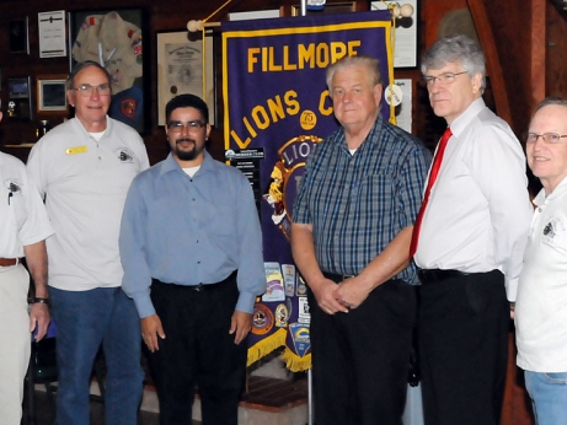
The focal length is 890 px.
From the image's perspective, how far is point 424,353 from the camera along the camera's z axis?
2999 millimetres

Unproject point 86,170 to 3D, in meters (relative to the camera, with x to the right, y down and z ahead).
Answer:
(-0.80, -0.17, 3.61)

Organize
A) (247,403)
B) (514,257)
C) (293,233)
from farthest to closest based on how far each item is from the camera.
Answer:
(247,403)
(293,233)
(514,257)

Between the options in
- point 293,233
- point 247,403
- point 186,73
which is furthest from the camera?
point 186,73

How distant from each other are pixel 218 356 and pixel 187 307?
0.24 meters

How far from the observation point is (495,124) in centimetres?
285

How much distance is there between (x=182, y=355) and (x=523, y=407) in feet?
5.39

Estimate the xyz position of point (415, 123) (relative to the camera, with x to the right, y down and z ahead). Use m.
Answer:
(0.73, -0.49, 4.93)

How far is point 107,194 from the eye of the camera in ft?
11.9

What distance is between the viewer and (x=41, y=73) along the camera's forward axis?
6151mm

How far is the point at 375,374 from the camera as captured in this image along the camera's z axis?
3.14m

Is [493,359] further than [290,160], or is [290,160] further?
[290,160]

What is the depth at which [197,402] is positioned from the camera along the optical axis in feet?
15.4

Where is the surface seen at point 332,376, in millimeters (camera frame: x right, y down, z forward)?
(179, 596, 3244)

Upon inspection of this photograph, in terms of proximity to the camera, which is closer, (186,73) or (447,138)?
(447,138)

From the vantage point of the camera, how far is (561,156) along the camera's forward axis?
98.4 inches

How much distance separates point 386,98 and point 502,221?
954 mm

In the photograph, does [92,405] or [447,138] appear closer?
[447,138]

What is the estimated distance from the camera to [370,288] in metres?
3.10

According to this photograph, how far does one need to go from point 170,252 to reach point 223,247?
0.21 meters

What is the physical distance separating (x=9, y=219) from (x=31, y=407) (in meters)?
1.04

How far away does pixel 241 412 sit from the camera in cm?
458

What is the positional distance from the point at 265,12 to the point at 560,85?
80.5 inches
